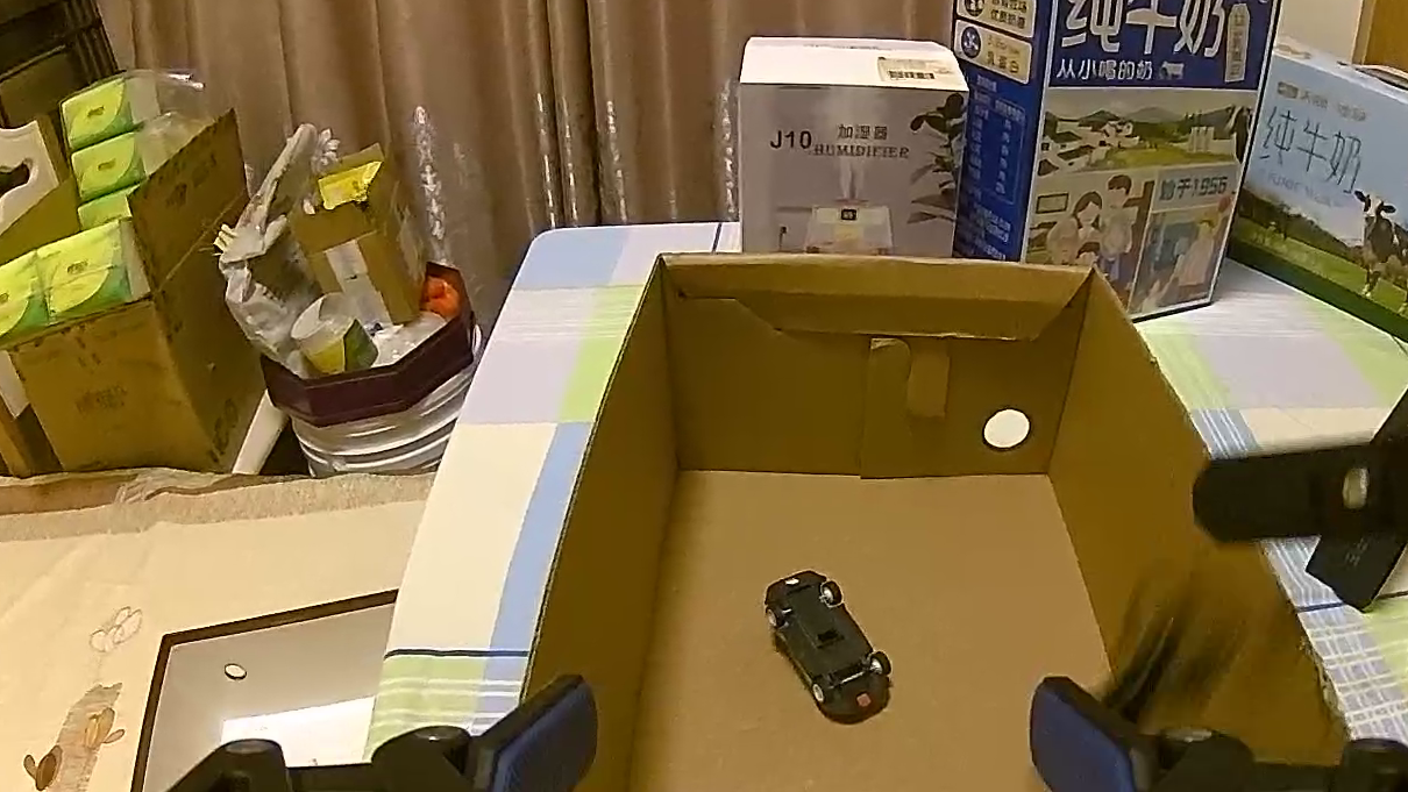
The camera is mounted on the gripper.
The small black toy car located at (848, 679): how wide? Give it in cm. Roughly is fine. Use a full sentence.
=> The real width of the small black toy car located at (848, 679) is roughly 3 cm.
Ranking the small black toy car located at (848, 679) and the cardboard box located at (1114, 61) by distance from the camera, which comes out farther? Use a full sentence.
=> Depth comparison of the small black toy car located at (848, 679) and the cardboard box located at (1114, 61): the farther is the cardboard box.
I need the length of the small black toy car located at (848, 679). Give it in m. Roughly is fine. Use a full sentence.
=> In real life, the small black toy car located at (848, 679) is about 0.07 m long.
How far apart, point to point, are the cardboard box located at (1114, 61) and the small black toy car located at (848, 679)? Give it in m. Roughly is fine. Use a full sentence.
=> The distance from the cardboard box located at (1114, 61) to the small black toy car located at (848, 679) is 0.39 m.
